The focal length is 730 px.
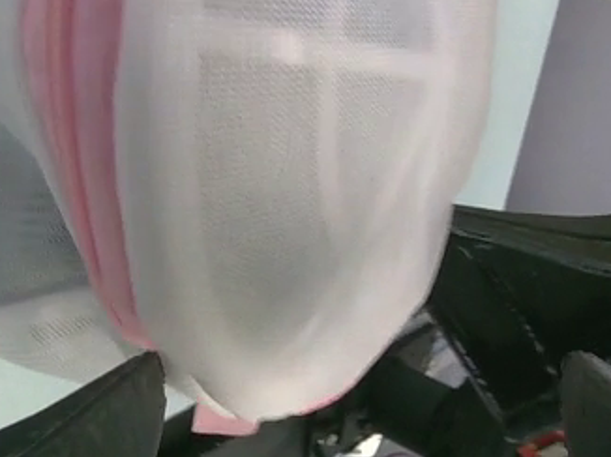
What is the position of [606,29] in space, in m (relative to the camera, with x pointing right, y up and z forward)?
(0.302, 0.200, 0.726)

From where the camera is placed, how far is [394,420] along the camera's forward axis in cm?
57.1

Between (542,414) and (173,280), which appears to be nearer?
(173,280)

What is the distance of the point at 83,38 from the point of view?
0.122 meters

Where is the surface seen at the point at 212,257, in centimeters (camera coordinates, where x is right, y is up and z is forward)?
(-1.6, -0.5, 12.9)

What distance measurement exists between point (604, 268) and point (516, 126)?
0.513 m

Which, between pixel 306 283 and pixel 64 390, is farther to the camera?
pixel 64 390

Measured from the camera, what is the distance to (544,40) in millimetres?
685

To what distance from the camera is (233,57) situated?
0.116 metres

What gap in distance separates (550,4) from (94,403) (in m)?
0.653

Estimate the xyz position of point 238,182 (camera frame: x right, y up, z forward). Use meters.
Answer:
(-0.011, 0.008, 0.125)

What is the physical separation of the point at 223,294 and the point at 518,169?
0.728m

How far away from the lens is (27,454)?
9.4cm

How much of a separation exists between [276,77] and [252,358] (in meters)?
0.057

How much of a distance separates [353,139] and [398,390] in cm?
46.5

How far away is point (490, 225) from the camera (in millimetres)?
230

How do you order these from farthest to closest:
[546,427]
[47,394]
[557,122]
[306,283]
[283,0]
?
[557,122] > [47,394] > [546,427] > [306,283] > [283,0]

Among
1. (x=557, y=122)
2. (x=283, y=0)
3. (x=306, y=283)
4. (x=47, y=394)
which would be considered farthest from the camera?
(x=557, y=122)

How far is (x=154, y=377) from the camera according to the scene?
0.476 feet

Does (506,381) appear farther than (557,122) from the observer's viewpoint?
No

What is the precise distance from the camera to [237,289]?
0.136 metres

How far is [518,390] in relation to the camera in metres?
0.234

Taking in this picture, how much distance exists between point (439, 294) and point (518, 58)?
0.469 m
